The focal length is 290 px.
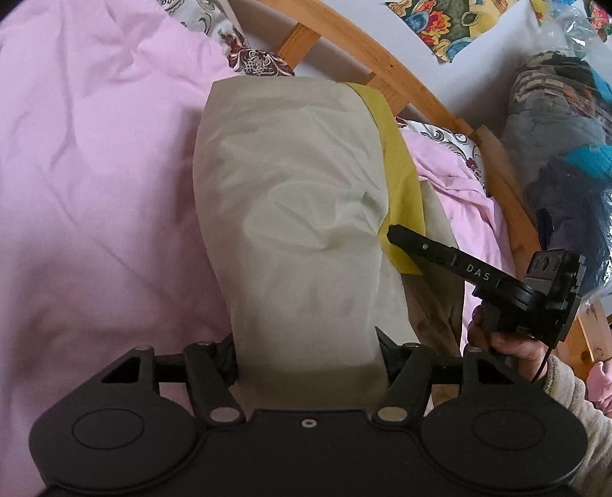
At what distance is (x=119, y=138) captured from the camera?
0.564 ft

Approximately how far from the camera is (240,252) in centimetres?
11.7

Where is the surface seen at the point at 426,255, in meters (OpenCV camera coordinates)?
(0.100, -0.006, 0.232)

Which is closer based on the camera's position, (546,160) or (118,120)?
(118,120)

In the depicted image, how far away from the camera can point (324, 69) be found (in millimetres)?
471

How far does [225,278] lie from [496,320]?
0.250 meters

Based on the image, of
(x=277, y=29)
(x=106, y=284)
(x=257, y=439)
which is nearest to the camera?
(x=257, y=439)

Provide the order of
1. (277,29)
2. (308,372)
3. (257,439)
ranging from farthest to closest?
(277,29) → (308,372) → (257,439)

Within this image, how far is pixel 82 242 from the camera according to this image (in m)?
0.136

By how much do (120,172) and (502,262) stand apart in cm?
67.6

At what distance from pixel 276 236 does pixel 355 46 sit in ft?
1.618

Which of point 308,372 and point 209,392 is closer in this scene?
point 209,392

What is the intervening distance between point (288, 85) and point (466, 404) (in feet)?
0.627

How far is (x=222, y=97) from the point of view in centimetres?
15.5

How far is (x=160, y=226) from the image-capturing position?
0.182 metres

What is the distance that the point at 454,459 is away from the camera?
0.134ft

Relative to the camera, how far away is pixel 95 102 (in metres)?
0.153

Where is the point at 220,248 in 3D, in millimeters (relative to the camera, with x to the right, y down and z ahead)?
(-40, -6, 123)

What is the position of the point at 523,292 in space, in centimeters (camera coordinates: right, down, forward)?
(17.7, 2.5, 18.8)

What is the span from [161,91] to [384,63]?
1.434ft

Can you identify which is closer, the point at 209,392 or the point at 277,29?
the point at 209,392

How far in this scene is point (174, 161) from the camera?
20.5cm

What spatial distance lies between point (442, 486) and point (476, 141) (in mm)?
849
